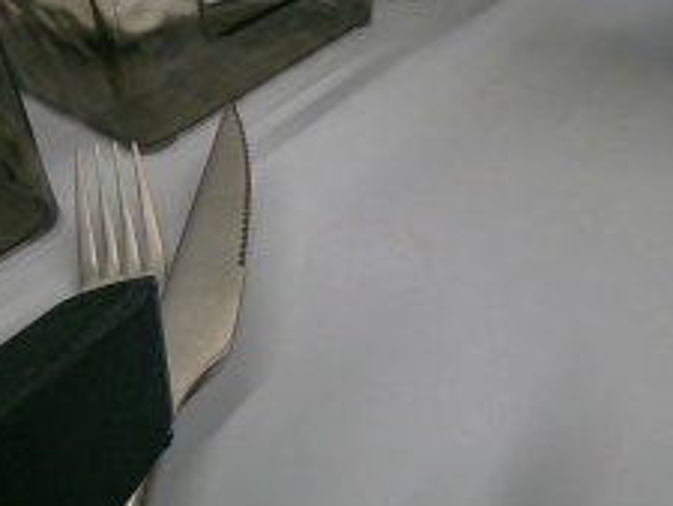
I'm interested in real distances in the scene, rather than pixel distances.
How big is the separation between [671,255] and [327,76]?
0.161m

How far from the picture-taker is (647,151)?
0.847ft

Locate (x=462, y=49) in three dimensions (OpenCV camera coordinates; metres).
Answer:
(0.061, -0.099, 0.310)

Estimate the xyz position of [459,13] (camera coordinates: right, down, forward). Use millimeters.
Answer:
(65, -126, 337)

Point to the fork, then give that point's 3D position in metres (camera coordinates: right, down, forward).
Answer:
(112, 217), at (-0.072, -0.012, 0.223)

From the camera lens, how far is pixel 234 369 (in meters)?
0.181

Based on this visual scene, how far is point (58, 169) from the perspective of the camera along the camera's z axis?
239mm

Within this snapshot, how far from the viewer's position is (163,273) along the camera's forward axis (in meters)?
0.201

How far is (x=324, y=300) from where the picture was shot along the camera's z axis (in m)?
0.199

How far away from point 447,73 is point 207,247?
159 millimetres

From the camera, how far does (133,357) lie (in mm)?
81

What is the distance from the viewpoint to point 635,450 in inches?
6.46

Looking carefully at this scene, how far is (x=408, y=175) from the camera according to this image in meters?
0.242

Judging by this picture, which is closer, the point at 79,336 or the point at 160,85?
the point at 79,336

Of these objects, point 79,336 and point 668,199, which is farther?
point 668,199

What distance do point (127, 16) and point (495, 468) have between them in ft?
0.563

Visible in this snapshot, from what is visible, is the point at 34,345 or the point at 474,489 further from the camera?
the point at 474,489

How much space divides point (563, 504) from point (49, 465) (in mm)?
127
